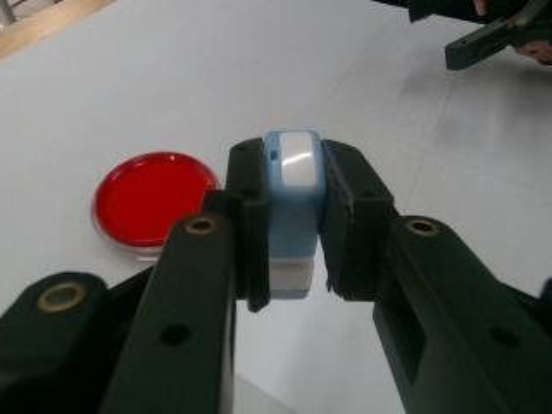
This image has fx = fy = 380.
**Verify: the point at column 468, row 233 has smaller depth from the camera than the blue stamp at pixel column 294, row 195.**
no

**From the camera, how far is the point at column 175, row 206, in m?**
0.228 m

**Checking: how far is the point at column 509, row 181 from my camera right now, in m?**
0.273 m

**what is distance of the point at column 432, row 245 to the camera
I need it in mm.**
73 mm

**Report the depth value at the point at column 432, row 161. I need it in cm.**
28.3 cm

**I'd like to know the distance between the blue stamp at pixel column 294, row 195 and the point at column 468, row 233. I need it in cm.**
18.5 cm

